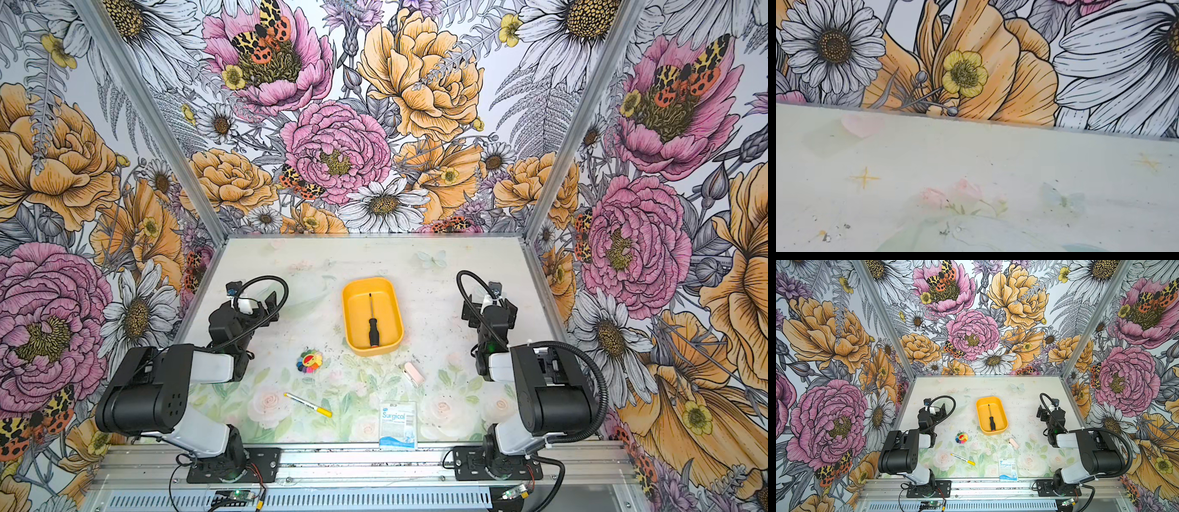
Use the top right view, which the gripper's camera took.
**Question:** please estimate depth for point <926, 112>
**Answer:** 471 millimetres

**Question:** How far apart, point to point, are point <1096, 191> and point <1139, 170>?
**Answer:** 71 millimetres

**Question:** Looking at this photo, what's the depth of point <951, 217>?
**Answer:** 297 millimetres

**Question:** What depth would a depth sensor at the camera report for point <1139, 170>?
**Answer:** 426 millimetres

